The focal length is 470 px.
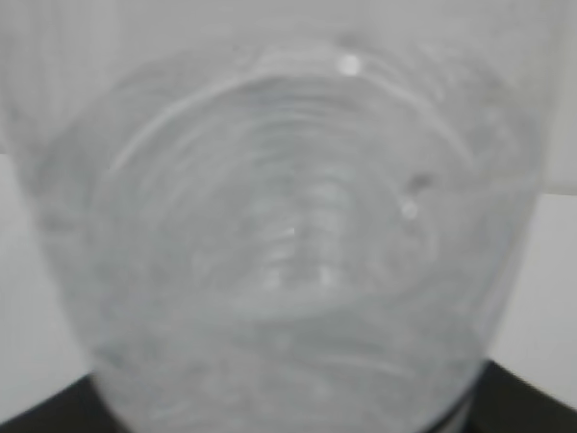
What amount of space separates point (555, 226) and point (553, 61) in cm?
13.4

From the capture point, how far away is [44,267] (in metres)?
0.375

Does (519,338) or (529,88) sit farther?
(529,88)

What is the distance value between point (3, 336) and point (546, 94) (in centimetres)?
44.8

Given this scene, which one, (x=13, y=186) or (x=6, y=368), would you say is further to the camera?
(x=13, y=186)

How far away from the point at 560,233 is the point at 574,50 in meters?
0.142

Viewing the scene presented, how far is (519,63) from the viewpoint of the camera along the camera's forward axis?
1.272 feet

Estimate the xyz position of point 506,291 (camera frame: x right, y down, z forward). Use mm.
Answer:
(145, 50, 317)

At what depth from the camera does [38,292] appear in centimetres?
34.9

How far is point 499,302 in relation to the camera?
1.015ft

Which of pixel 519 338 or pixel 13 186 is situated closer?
pixel 519 338

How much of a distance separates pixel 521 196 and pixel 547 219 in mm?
34

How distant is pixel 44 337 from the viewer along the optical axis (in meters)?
0.315

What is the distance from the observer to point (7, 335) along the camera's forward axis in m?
0.318

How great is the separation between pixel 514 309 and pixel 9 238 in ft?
1.294

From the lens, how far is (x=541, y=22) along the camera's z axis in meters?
0.364

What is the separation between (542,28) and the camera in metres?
0.366

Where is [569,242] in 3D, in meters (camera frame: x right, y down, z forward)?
(0.209, 0.019, 0.351)

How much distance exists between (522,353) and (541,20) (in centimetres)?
25.5

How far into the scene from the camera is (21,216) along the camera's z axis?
431 mm

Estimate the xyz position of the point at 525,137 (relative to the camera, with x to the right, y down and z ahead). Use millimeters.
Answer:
(209, -70, 414)
